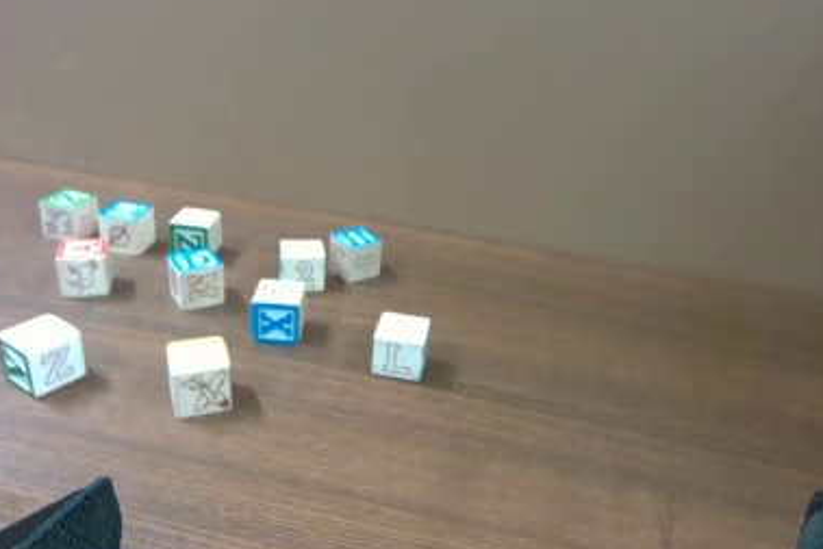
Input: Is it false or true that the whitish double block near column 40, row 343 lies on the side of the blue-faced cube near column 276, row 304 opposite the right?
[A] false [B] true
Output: B
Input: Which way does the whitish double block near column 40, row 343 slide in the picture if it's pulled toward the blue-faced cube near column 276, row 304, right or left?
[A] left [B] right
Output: B
